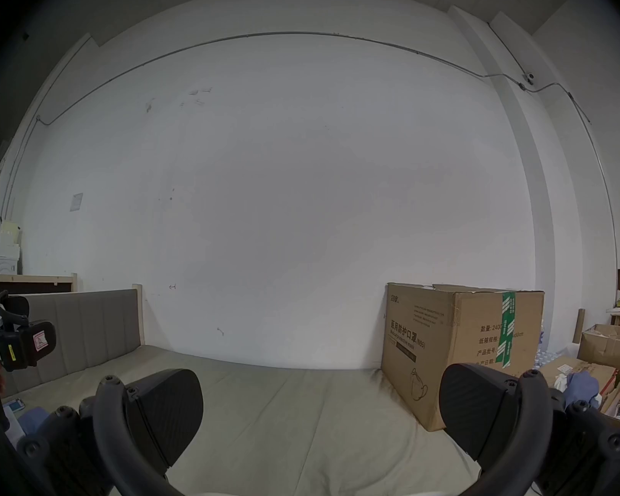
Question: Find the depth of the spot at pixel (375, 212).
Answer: 118.6 cm

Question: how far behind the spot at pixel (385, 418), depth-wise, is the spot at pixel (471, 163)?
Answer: 61.8 cm

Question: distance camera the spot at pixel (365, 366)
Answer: 108.7 cm

